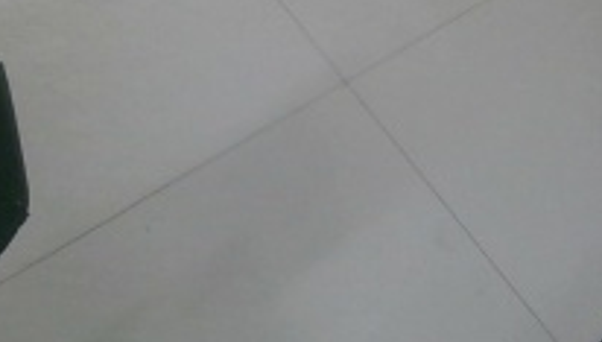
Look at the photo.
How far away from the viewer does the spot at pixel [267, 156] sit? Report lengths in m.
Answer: 0.185
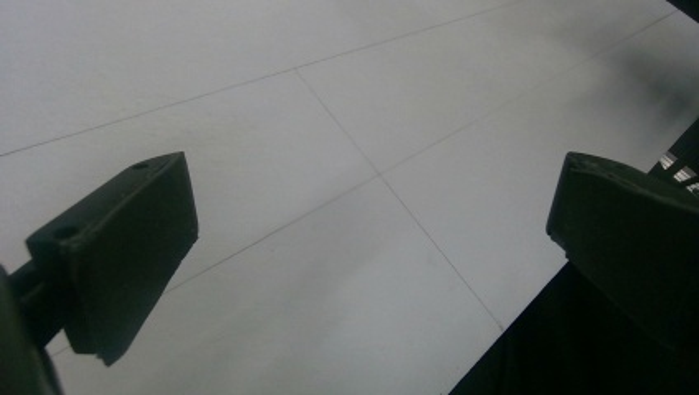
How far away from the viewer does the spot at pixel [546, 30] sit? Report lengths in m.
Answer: 0.355
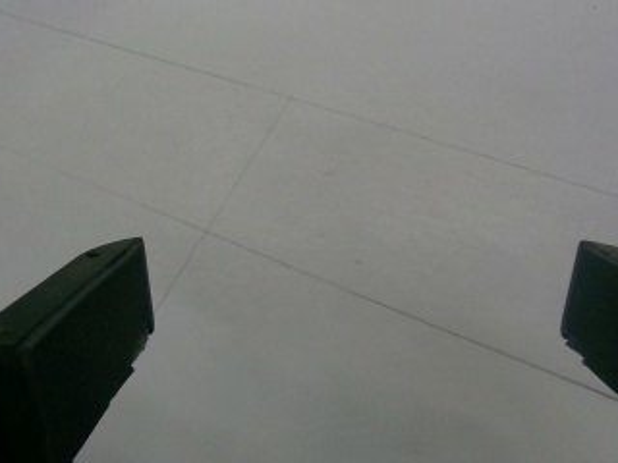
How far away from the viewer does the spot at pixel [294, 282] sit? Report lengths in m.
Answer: 0.190
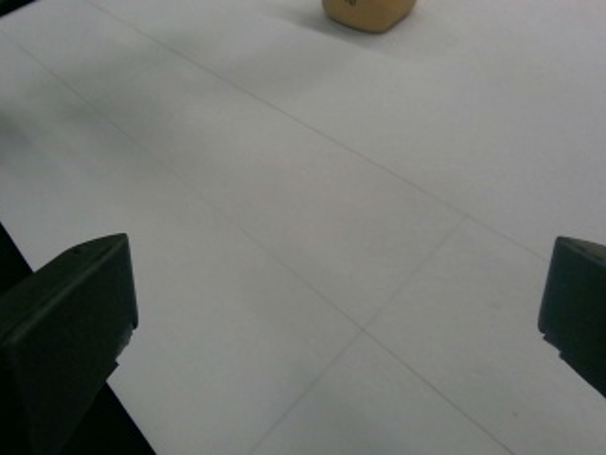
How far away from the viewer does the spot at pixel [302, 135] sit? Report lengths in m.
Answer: 0.296
